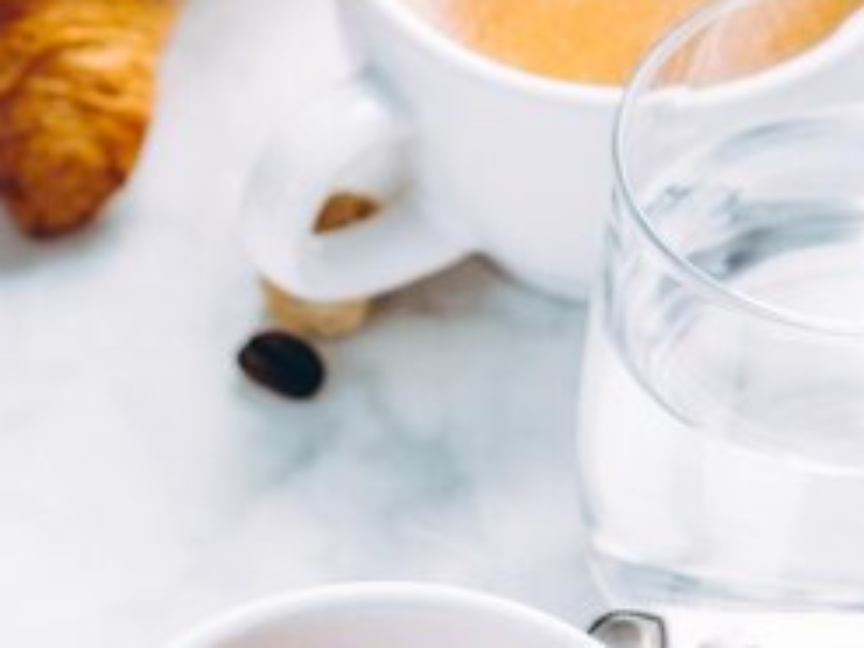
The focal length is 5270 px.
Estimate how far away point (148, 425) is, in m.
0.755
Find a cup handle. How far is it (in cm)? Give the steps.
Pixel: (323, 169)
Endpoints: (320, 92), (365, 295)
Size in pixels = √((365 - 320)² + (295 - 92)²) = 208 px
Physical size ≈ 2.9 cm
Distance = focal length · physical size / size in pixels = 5270 · 2.9 / 208 = 73.5 cm
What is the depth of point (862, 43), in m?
0.709
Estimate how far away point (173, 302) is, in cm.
77.1
